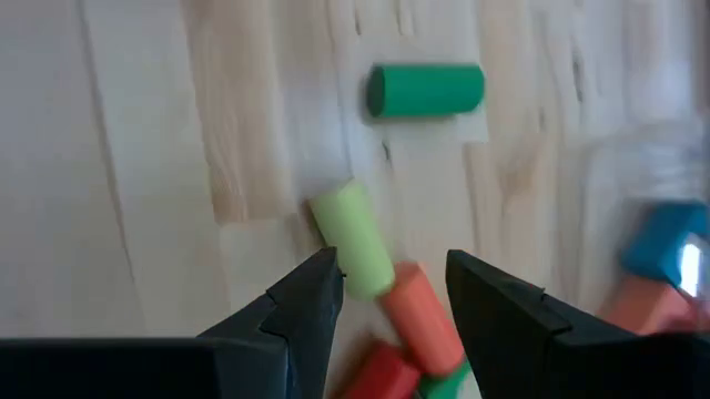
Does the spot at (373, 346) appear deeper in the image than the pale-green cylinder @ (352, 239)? yep
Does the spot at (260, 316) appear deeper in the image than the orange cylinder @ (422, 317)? nope
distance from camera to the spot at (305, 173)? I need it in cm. around 20.3 centimeters
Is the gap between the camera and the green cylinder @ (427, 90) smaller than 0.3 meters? yep
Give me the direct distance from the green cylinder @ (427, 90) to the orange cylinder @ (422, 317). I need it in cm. around 12.4 centimeters
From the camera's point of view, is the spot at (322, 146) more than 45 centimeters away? nope
